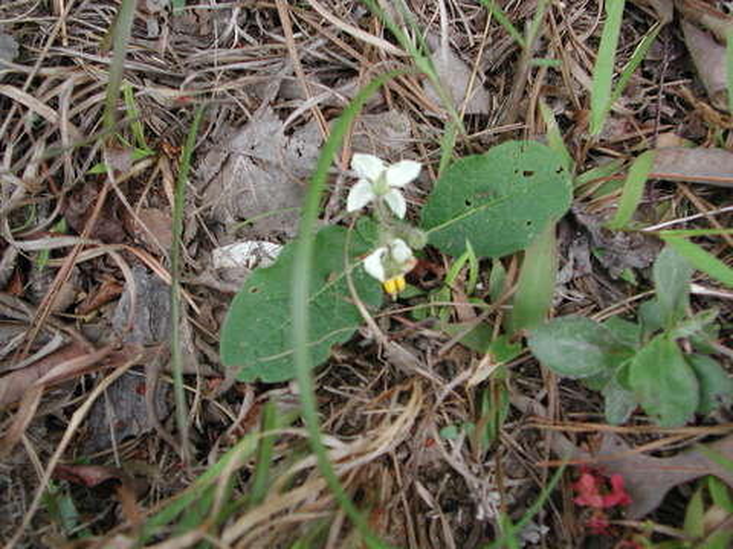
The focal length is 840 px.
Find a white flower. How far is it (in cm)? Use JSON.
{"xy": [381, 182], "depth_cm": 21.0}
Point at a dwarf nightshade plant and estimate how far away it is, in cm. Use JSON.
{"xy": [391, 246], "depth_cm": 21.1}
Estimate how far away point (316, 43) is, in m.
0.247
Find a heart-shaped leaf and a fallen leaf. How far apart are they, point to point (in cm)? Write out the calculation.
Heart-shaped leaf: pixel (272, 308), depth ≈ 22.3 cm
Fallen leaf: pixel (263, 176), depth ≈ 24.4 cm
Gap in the image plane ≈ 3.8 cm
Depth gap = 24.4 − 22.3 = 2.1 cm
Distance = √(gap in the image plane² + depth gap²) = √(3.8² + 2.1²) = 4.3 cm
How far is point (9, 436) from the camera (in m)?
0.216
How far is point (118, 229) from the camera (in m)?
0.244
